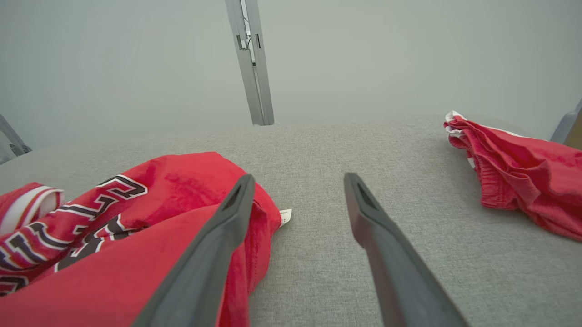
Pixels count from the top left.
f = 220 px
Query: What's the depth to the point at x=97, y=33, in centimeters? Answer in a sentence.
Result: In this image, the depth of the point at x=97, y=33 is roughly 61.6cm.
Query: What distance is there between the point at x=354, y=63 and the jersey at pixel x=113, y=214, in centimeters? Answer in a sentence.
Result: In the real scene, the point at x=354, y=63 and the jersey at pixel x=113, y=214 are separated by 63.3cm, point to point.
Query: how far away is the point at x=354, y=63 from the camera in this shot
In centimeters, please. Answer in a sentence.
Result: Measured from the camera, the point at x=354, y=63 is 62.4cm away.
Query: the point at x=93, y=204 vs the point at x=92, y=104, which is further away
Answer in a sentence.
Result: Seen from the camera, of the point at x=93, y=204 and the point at x=92, y=104 the further one is the point at x=92, y=104.
Query: Estimate how far from the lens the jersey at pixel x=113, y=214 is. In centimeters, please. Answer in a sentence.
Result: Along the camera's viewing axis, the jersey at pixel x=113, y=214 is 21.6cm out.
Query: Estimate the camera's range to the point at x=488, y=132. In centimeters, please. Answer in a sentence.
Result: The range from the camera to the point at x=488, y=132 is 22.4cm.
